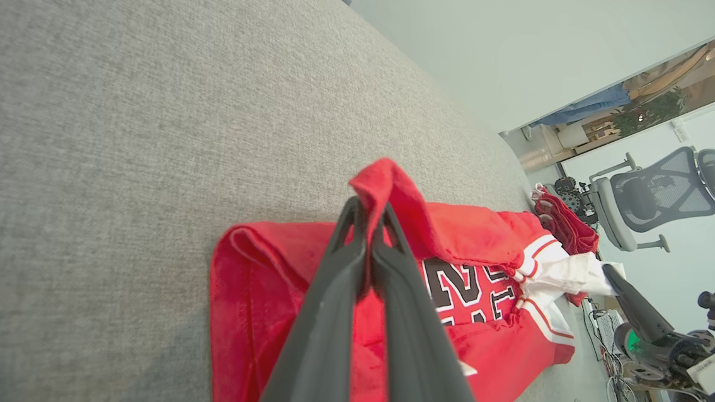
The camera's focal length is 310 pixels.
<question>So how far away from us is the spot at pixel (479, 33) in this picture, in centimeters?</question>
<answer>Somewhere near 72.4 cm.</answer>
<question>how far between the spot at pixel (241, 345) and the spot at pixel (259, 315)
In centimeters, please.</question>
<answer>Close to 1.2 cm.</answer>
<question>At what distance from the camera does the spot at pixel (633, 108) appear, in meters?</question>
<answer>Roughly 2.593 m.</answer>
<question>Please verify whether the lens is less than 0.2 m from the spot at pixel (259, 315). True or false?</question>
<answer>true</answer>
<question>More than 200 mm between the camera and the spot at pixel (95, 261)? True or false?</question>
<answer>false</answer>
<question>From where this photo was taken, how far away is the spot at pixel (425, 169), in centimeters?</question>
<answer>Roughly 26.8 cm.</answer>
